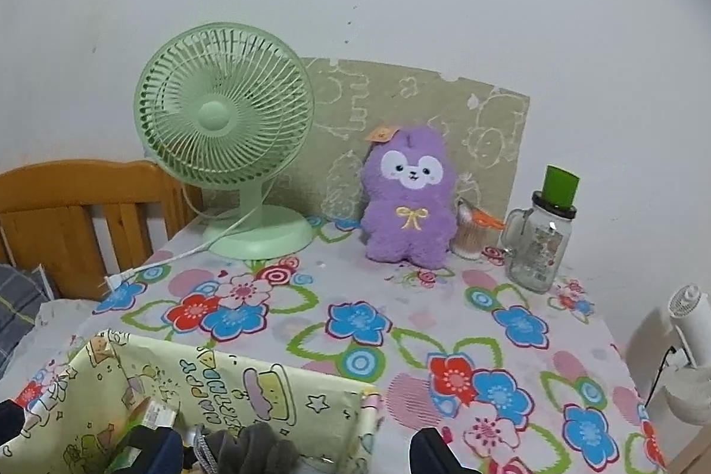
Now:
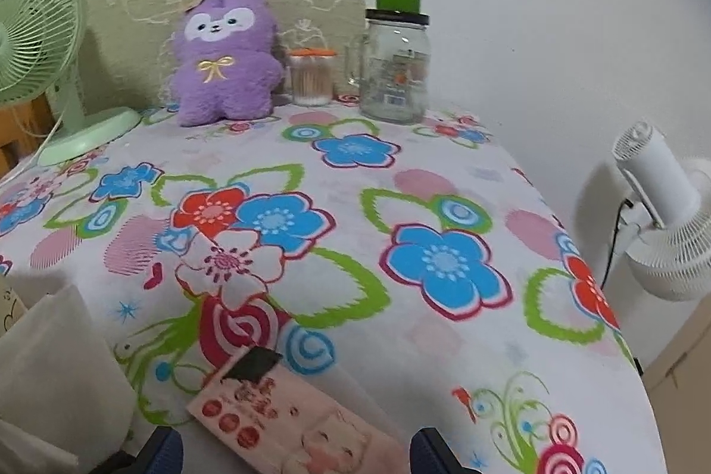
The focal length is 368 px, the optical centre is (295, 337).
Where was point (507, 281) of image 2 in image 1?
[616, 445]
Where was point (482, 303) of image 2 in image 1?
[607, 460]
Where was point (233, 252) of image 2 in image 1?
[486, 422]
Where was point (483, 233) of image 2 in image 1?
[603, 408]
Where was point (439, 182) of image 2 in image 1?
[576, 364]
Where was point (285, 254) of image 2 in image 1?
[516, 427]
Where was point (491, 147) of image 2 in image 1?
[596, 320]
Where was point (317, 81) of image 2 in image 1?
[477, 239]
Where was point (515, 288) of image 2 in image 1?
[620, 448]
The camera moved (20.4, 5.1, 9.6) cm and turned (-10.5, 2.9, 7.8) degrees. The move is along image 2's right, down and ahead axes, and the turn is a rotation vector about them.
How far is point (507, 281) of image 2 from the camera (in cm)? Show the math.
In image 1: (616, 445)
Lens distortion: too large to triangulate
Depth by eye ≈ 19.4 cm
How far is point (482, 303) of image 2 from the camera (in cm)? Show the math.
In image 1: (607, 460)
Lens distortion: too large to triangulate
Depth by eye ≈ 18.3 cm
